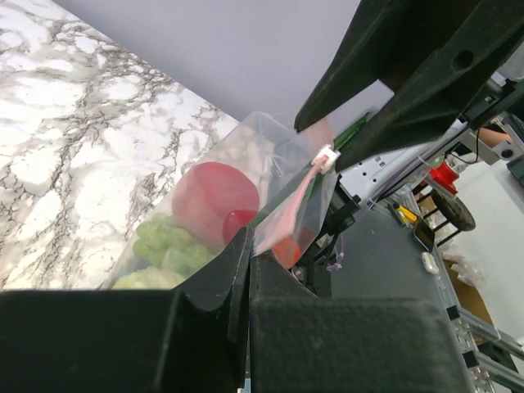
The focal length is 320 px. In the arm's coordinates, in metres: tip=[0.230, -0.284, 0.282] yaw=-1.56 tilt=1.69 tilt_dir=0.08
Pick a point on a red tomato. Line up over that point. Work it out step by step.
Red tomato: pixel (214, 196)
Spot straight below the gripper: below the image
Gap right in the image ≈ 0.006 m
Gap up in the image ≈ 0.109 m
Image right, in the arm's axes = (cos(yaw), sin(yaw)) = (cos(-1.56), sin(-1.56)) = (0.011, -1.000)
Image up, in the arm's axes = (-sin(yaw), cos(yaw)) = (1.000, 0.011)
Move = gap right × image right + gap up × image up = 0.006 × (0.011, -1.000) + 0.109 × (1.000, 0.011) = (0.109, -0.005) m
Goal = tip + move = (0.230, -0.284) + (0.109, -0.005) = (0.339, -0.289) m
Distance to move = √(0.109² + (-0.005)²) = 0.109 m
Lined up before moving (within 0.02 m)? 0.109 ≥ 0.02, so no
